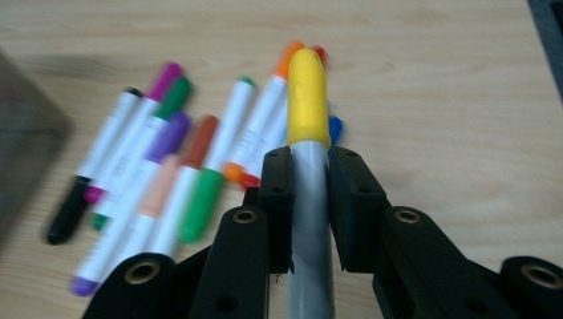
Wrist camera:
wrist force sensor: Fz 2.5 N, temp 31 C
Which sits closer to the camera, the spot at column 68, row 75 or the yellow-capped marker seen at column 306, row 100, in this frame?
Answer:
The yellow-capped marker seen at column 306, row 100.
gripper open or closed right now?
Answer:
Closed on a marker
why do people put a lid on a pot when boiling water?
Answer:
The lid traps heat so the water boils faster.
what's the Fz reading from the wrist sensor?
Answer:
Fz is reading 2.5 N.
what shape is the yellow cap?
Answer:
It's a cylinder with a rounded tip.
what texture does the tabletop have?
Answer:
Woodgrain
